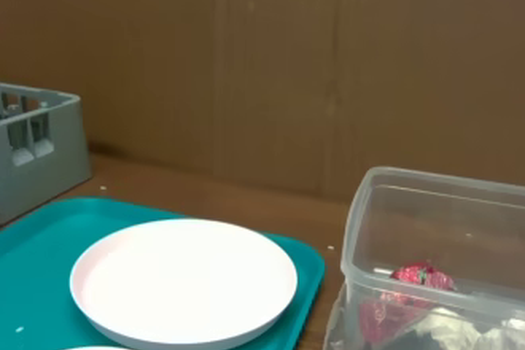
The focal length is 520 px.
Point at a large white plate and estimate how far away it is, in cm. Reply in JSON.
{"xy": [182, 282], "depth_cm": 44.4}
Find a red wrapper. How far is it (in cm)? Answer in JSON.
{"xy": [390, 314], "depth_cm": 30.2}
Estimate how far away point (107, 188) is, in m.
0.638
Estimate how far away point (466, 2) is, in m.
0.510
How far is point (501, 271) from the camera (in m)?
0.441
